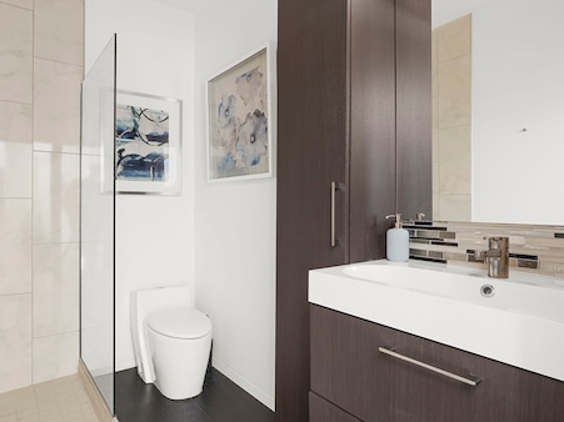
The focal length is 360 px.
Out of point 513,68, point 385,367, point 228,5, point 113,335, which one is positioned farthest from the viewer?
point 228,5

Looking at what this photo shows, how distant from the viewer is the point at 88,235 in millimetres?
2074

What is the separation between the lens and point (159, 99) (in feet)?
8.51

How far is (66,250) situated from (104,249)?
0.72 m

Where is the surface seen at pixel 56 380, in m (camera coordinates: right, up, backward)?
(-1.44, -1.08, -2.17)

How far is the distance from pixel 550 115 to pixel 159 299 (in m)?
2.26

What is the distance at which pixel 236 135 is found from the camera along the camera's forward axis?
2281mm

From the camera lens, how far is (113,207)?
1570 millimetres

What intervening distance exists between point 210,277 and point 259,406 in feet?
2.97

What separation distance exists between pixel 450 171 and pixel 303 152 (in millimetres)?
573

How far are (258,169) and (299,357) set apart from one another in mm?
1047

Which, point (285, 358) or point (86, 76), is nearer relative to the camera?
point (285, 358)

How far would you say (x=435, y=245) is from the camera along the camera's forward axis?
4.92 feet

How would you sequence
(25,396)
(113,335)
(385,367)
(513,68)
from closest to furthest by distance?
1. (385,367)
2. (513,68)
3. (113,335)
4. (25,396)

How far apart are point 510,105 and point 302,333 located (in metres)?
1.15

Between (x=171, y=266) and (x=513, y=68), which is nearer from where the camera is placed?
(x=513, y=68)

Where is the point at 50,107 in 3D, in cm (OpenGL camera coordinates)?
(-147, 65, -217)

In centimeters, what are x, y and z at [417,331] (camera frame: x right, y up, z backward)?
(33, -30, -95)

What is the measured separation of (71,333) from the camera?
2.24 m

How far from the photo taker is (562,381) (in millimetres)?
741

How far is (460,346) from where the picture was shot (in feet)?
2.87

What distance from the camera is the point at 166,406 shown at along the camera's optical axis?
6.57 ft

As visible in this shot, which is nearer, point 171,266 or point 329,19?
point 329,19
